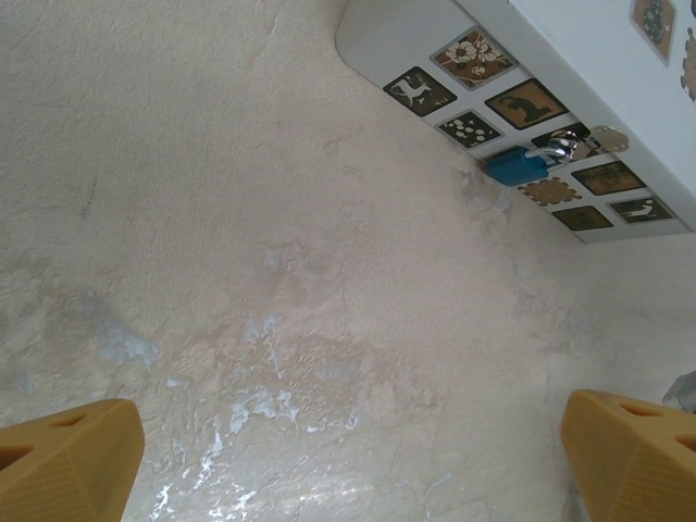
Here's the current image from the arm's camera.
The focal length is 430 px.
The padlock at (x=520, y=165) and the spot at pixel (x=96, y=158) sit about 20.4 cm from each other.
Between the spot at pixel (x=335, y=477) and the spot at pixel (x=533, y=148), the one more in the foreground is the spot at pixel (x=335, y=477).
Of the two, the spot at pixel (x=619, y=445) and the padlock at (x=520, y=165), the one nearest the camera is the spot at pixel (x=619, y=445).
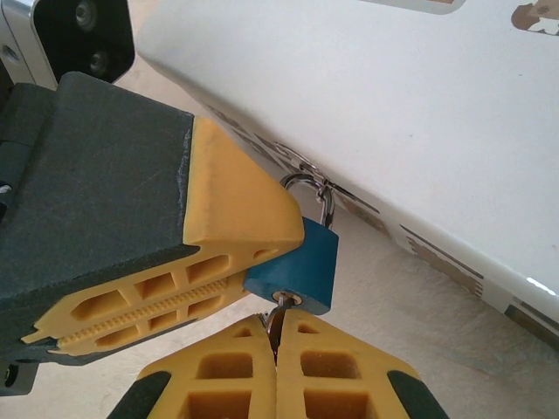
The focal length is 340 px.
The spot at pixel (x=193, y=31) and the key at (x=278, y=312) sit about 11.8 cm from each other.
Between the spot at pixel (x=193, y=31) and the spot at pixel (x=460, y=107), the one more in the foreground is the spot at pixel (x=460, y=107).
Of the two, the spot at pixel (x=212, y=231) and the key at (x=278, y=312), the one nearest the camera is the spot at pixel (x=212, y=231).
